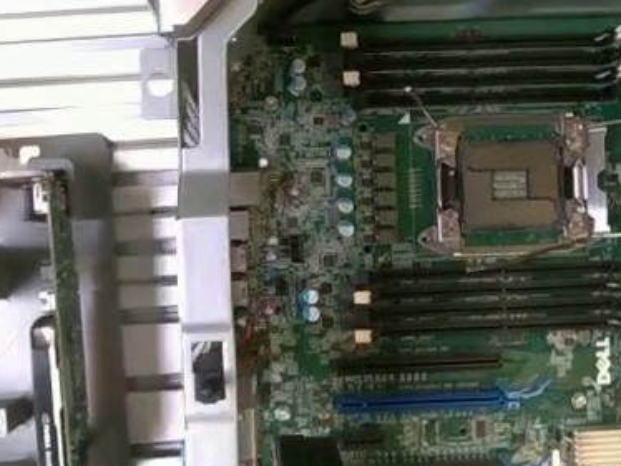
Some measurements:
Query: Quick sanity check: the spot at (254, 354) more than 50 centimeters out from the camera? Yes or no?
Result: No
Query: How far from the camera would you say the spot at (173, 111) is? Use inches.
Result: 9 inches
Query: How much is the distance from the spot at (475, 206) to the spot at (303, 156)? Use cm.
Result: 10 centimeters
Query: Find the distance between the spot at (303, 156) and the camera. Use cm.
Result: 36 centimeters
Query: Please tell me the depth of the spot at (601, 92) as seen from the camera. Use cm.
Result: 37 centimeters
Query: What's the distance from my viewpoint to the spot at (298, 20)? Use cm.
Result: 35 centimeters
